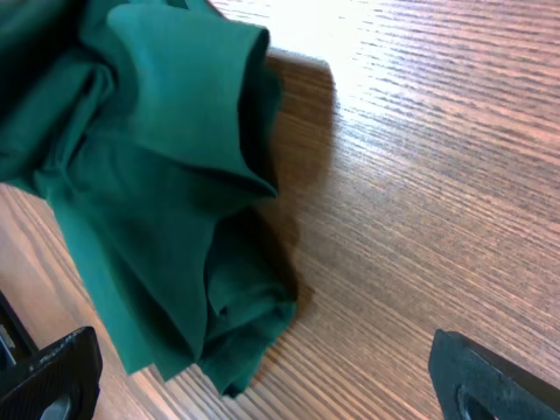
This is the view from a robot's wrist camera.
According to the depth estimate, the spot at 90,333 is nine centimetres from the camera.
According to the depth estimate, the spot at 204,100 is eighteen centimetres from the camera.
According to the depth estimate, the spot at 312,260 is twenty centimetres from the camera.
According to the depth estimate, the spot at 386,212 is eighteen centimetres from the camera.
